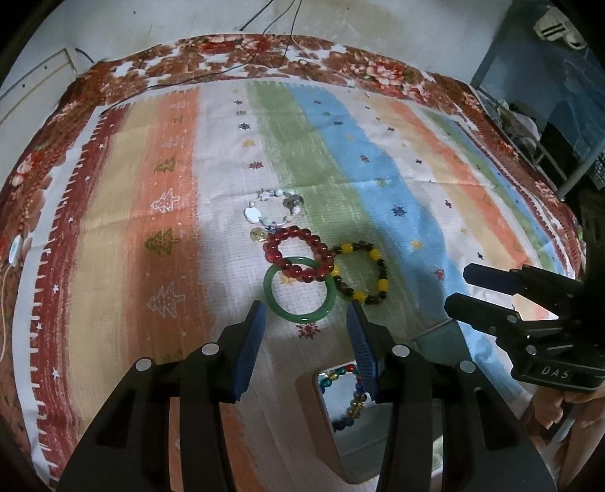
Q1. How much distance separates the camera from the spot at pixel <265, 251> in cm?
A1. 25 centimeters

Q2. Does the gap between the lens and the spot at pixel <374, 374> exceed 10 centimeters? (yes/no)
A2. no

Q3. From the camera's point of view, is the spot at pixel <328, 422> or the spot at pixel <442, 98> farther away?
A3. the spot at pixel <442, 98>

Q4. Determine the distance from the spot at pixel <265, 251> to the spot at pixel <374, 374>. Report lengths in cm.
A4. 20 centimeters

